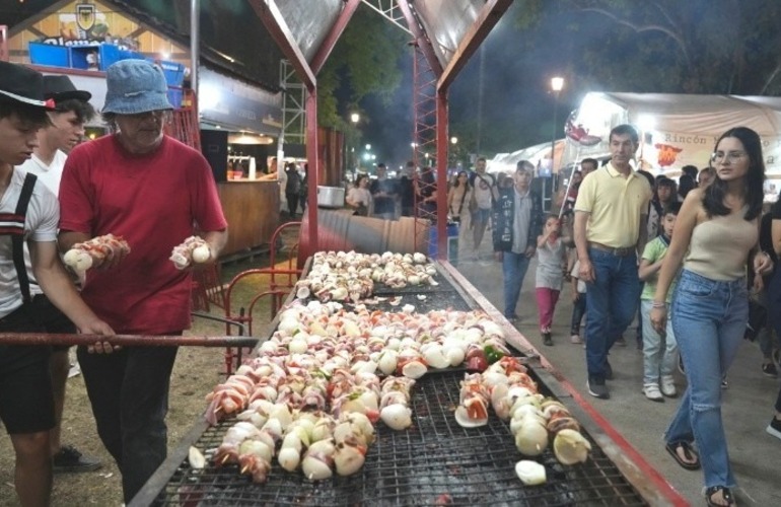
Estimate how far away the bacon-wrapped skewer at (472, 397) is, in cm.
259.8
